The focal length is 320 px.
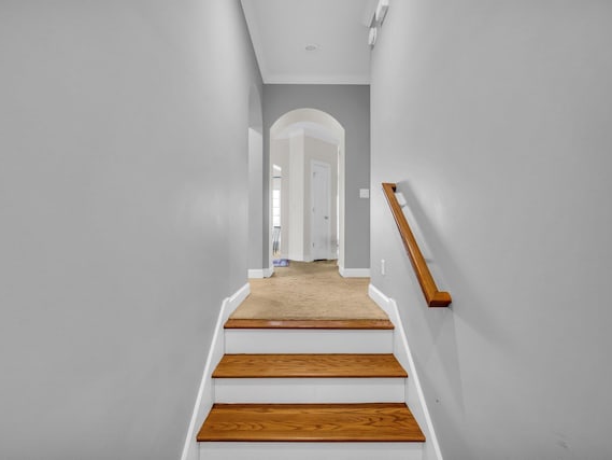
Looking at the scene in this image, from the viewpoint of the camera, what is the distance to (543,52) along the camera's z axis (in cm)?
75

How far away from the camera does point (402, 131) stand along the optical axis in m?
1.96

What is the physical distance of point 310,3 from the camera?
2727 millimetres

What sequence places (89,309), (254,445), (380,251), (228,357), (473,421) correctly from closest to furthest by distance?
(89,309) → (473,421) → (254,445) → (228,357) → (380,251)

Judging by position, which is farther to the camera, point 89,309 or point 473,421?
point 473,421

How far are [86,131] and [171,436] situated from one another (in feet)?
3.78

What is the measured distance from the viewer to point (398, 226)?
67.2 inches

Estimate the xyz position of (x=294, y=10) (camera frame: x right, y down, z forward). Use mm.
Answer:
(-104, -1932, 2801)

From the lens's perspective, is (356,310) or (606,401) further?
(356,310)

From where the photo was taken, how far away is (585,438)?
2.12 ft

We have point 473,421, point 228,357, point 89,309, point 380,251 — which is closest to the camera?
point 89,309

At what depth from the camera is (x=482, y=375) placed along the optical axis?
1.01 meters

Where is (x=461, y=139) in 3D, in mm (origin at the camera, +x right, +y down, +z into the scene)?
(574, -332, 1171)

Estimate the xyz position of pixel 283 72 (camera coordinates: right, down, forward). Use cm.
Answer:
(-28, -194, 393)

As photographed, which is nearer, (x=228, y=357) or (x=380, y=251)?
(x=228, y=357)

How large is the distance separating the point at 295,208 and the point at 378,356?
4653mm

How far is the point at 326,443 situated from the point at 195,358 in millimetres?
751

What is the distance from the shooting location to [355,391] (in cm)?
179

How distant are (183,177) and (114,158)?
1.68ft

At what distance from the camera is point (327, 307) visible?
247 cm

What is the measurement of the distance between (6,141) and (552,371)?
46.6 inches

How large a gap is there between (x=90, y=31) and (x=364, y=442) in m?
1.84

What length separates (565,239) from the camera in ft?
2.28
